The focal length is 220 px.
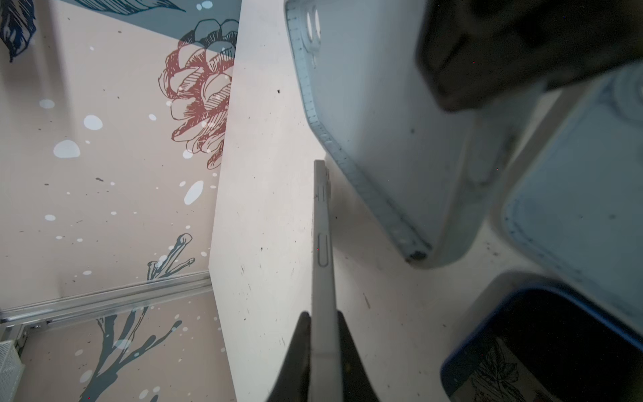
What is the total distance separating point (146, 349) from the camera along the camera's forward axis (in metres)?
0.50

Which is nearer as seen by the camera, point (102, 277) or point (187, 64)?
point (187, 64)

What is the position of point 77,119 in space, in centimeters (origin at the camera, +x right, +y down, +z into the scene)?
(-38.9, -11.4, 36.1)

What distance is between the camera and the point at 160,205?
0.49m

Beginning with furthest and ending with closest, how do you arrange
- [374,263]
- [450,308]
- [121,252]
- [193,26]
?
[121,252] → [193,26] → [374,263] → [450,308]

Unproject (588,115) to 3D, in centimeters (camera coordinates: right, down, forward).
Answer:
(9.0, -2.5, 7.5)

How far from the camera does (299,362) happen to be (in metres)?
0.07

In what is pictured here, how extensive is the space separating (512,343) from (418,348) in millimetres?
52

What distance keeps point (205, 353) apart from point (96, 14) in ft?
2.04

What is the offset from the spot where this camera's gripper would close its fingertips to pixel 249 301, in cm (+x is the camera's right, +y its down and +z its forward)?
(-11.1, 10.6, 26.4)

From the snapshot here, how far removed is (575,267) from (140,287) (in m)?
0.75

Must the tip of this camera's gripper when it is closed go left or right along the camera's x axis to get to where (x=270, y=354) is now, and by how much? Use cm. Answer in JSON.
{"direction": "left", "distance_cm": 6.4}

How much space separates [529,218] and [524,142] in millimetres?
28

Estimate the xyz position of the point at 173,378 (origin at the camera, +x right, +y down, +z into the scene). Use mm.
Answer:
(-311, 362, 480)

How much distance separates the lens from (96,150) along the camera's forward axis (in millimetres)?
394

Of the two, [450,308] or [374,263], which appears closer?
[450,308]

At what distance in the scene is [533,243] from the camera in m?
0.09

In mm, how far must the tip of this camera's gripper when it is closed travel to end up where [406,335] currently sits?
70

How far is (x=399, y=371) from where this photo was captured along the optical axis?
0.14 metres

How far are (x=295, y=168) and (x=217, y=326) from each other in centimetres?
54.7

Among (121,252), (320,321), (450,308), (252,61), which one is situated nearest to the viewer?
(320,321)

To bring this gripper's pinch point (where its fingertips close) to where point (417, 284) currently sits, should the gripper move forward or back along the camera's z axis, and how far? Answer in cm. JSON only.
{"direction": "forward", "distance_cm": 3.4}

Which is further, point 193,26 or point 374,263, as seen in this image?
point 193,26

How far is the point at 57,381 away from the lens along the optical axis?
0.42 meters

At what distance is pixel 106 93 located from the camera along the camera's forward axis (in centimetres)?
36.1

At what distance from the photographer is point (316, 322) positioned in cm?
7.3
